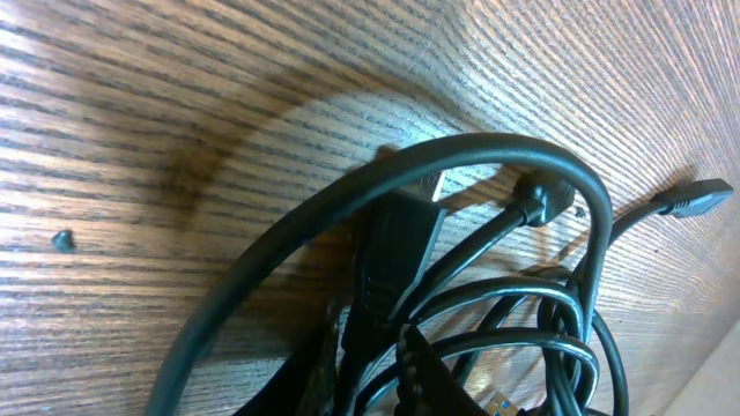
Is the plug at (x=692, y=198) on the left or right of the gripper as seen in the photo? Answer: Right.
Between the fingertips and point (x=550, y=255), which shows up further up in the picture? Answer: Point (x=550, y=255).
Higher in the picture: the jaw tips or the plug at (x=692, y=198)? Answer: The plug at (x=692, y=198).
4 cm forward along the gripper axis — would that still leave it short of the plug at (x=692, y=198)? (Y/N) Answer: Y.
